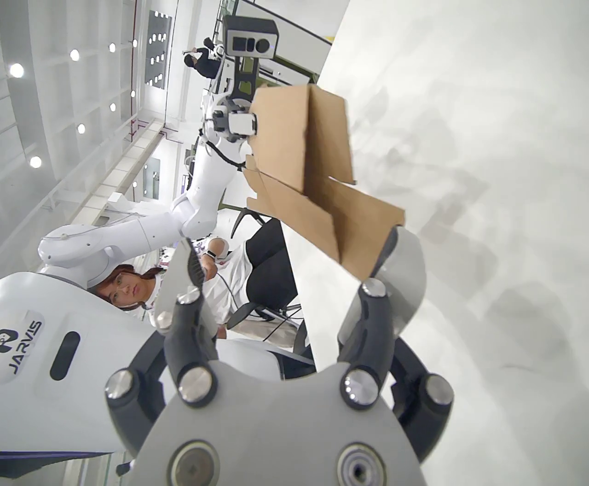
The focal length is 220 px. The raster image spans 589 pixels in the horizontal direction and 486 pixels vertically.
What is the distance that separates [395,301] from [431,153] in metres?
0.235

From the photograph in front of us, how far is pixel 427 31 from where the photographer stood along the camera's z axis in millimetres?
257

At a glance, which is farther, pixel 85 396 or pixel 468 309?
pixel 85 396

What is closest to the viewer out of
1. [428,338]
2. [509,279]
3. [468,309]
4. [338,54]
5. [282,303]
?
[509,279]

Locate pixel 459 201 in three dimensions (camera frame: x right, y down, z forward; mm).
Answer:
(172, -30, 207)

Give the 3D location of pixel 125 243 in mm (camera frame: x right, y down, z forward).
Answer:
(-378, 28, 503)

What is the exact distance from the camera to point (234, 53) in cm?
26.8

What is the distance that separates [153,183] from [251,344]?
261.40 inches

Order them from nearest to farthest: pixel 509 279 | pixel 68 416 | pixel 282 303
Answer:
pixel 509 279 < pixel 68 416 < pixel 282 303

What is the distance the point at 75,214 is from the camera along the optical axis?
4752 mm

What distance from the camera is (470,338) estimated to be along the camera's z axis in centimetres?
18.0

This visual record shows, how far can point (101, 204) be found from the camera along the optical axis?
5.132 m

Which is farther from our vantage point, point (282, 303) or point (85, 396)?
point (282, 303)

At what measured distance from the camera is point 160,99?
240.86 inches

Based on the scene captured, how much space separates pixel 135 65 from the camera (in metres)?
5.599

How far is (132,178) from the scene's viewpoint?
5728 millimetres

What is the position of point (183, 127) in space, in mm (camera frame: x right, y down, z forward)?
(-3128, -3151, 6539)

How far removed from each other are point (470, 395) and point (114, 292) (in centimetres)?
105.8

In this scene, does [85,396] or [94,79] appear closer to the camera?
[85,396]

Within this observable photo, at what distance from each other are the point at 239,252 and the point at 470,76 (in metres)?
0.996

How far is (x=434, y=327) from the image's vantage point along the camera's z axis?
21.3cm

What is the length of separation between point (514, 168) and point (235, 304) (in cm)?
100.5

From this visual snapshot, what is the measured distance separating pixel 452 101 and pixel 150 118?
8294 millimetres
